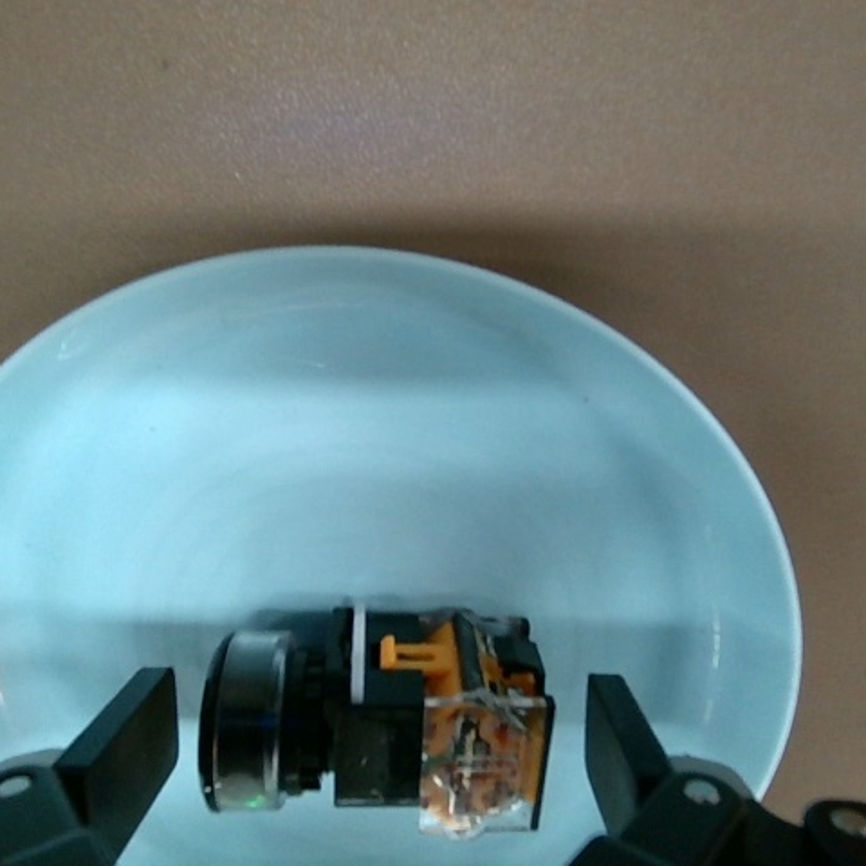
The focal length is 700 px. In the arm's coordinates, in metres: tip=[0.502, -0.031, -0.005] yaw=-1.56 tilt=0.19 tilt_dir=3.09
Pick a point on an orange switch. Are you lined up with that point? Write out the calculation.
Orange switch: at (394, 722)
Spot straight below the gripper: (387, 690)
Offset right in the image: about 0.003 m
Offset up in the image: about 0.015 m (as if seen from straight overhead; perspective puts the point's pixel below the landing spot)
Image right, in the arm's axes = (cos(yaw), sin(yaw)) = (cos(-1.56), sin(-1.56)) = (0.011, -1.000)
Image up, in the arm's axes = (-sin(yaw), cos(yaw)) = (1.000, 0.011)
Move = offset right * image right + offset up * image up = 0.003 * (0.011, -1.000) + 0.015 * (1.000, 0.011) = (0.015, -0.003) m
Goal = tip + move = (0.502, -0.031) + (0.015, -0.003) = (0.517, -0.034) m
Length of the move = sqrt(0.015^2 + (-0.003)^2) = 0.015 m
Lined up (within 0.02 m)? 0.015 < 0.02, so yes
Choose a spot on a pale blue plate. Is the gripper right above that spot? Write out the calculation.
Pale blue plate: at (340, 451)
Spot straight below the gripper: (387, 690)
Offset right in the image: about -0.008 m
Offset up in the image: about 0.058 m
Image right, in the arm's axes = (cos(yaw), sin(yaw)) = (cos(-1.56), sin(-1.56)) = (0.011, -1.000)
Image up, in the arm's axes = (-sin(yaw), cos(yaw)) = (1.000, 0.011)
Move = offset right * image right + offset up * image up = -0.008 * (0.011, -1.000) + 0.058 * (1.000, 0.011) = (0.058, 0.009) m
Goal = tip + move = (0.502, -0.031) + (0.058, 0.009) = (0.560, -0.022) m
Length of the move = sqrt(0.058^2 + 0.009^2) = 0.059 m
Lined up (within 0.02 m)? 0.059 >= 0.02, so no
